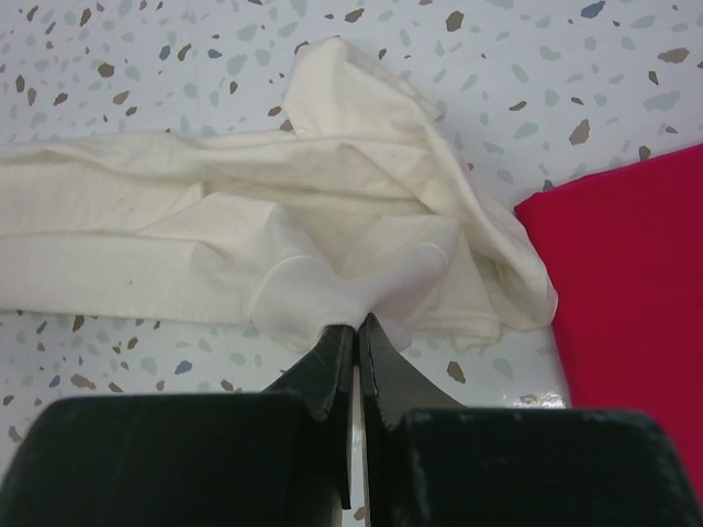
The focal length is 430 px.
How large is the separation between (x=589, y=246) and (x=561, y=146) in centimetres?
9.3

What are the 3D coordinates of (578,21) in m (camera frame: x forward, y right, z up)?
(0.349, 0.178, 0.204)

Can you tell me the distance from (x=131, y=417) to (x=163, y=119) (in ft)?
1.521

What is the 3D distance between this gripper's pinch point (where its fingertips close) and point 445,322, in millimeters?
191

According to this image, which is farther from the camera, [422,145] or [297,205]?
[297,205]

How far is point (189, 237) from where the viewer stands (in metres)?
0.382

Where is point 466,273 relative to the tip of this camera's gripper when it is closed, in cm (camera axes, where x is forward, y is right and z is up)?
(17.1, 8.0, 1.5)

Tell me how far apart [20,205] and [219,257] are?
0.266 meters

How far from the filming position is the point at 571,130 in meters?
0.344

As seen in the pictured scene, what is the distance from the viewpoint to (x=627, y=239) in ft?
0.979

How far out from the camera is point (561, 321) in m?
0.307

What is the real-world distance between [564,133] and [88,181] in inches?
17.89

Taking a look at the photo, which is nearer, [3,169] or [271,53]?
[271,53]

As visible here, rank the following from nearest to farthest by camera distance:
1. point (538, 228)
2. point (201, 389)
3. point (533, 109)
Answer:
point (538, 228) < point (533, 109) < point (201, 389)

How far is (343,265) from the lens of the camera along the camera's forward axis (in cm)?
36.3

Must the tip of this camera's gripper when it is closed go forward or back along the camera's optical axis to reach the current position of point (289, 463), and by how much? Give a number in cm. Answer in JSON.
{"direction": "back", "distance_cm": 11.4}

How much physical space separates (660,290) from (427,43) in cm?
27.1

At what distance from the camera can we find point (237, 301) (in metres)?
0.372

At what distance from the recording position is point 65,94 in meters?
0.458

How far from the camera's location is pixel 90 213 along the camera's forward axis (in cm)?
43.7

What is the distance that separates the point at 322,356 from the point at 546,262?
0.250m

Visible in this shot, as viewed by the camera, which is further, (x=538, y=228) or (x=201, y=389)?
(x=201, y=389)

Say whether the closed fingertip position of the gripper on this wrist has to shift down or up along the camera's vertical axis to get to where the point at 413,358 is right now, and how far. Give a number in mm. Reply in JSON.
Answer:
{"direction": "down", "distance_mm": 55}

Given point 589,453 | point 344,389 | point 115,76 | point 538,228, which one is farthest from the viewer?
point 115,76

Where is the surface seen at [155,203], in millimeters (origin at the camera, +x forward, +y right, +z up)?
(414, -198, 64)

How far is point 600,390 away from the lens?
0.983ft

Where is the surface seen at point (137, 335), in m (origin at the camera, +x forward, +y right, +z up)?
(0.415, -0.215, -0.063)
